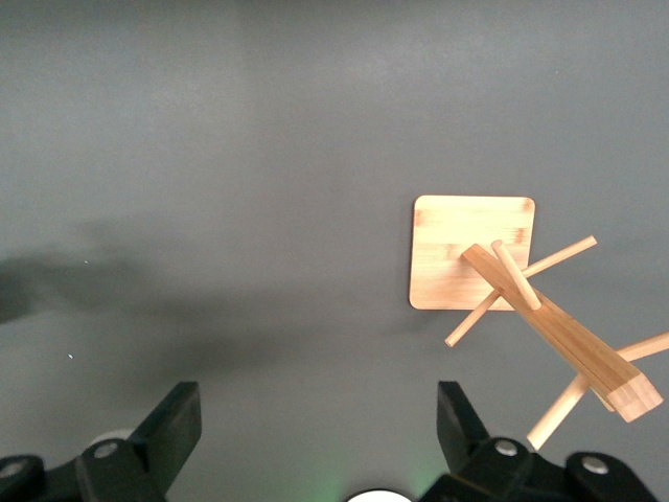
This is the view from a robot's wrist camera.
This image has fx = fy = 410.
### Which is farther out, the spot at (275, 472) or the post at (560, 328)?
the spot at (275, 472)

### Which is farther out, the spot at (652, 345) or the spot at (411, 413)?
the spot at (411, 413)

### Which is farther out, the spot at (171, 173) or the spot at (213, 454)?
the spot at (213, 454)

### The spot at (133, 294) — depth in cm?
59.0 centimeters

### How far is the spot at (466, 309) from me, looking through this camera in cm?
57.5 centimeters

